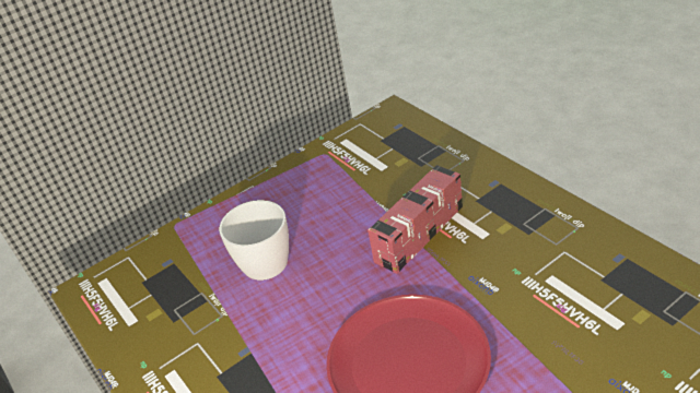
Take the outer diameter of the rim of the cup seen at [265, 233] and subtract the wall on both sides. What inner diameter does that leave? 2.7 inches
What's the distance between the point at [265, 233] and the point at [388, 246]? 6.2 inches
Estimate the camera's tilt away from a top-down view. 50 deg
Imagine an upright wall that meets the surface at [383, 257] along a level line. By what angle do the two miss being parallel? 0 deg
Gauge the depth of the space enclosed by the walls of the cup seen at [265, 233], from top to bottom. 2.2 inches
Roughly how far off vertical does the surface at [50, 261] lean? 0 deg
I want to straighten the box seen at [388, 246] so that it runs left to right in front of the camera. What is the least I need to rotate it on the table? 50 deg
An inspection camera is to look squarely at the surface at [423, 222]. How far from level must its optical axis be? 0 deg
